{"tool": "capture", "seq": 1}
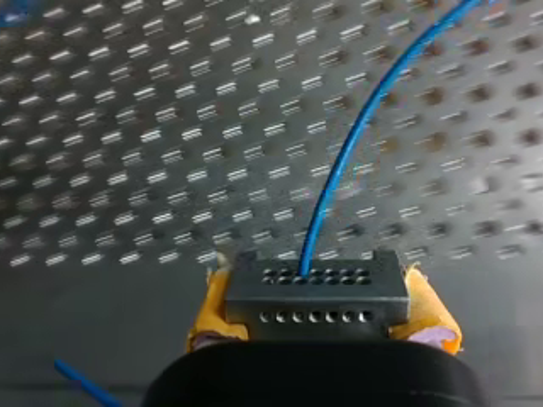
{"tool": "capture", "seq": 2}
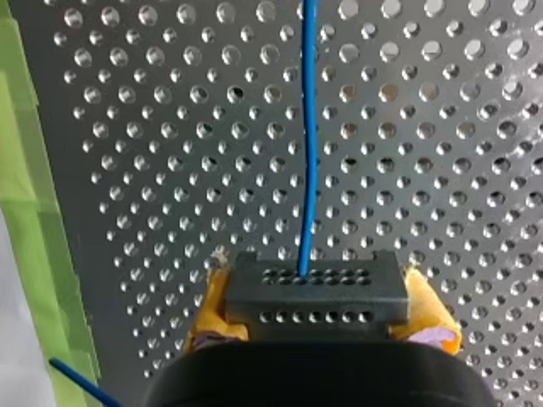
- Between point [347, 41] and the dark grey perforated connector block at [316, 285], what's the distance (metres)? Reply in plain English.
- 0.169 metres
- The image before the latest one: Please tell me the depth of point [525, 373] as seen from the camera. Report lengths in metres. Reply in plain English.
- Somewhere near 0.223 metres.
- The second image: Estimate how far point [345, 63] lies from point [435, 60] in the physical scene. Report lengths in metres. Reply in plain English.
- 0.044 metres
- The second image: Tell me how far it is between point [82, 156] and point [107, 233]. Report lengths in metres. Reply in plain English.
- roughly 0.052 metres
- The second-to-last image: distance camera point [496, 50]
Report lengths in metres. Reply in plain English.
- I'd say 0.213 metres.
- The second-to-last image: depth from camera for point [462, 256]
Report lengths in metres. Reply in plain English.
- Looks like 0.224 metres.
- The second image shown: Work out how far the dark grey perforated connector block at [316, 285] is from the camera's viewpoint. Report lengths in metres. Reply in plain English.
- It's 0.119 metres away.
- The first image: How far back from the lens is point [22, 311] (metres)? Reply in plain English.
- 0.273 metres from the camera.
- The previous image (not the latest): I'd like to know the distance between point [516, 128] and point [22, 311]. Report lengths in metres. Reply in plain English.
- approx 0.256 metres
